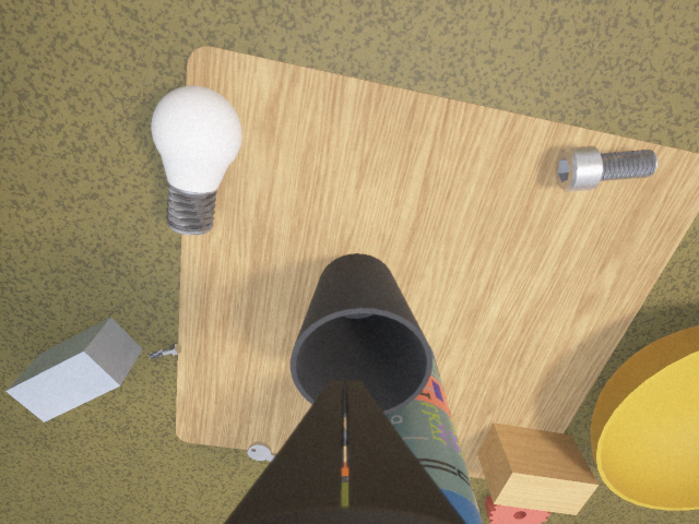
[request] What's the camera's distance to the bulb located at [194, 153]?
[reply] Estimated at 212 millimeters.
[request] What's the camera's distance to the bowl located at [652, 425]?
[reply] Estimated at 360 millimeters.
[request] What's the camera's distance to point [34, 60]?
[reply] Estimated at 233 millimeters.
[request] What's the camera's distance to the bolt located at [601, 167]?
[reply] Estimated at 238 millimeters.
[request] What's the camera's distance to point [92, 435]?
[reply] Estimated at 364 millimeters.
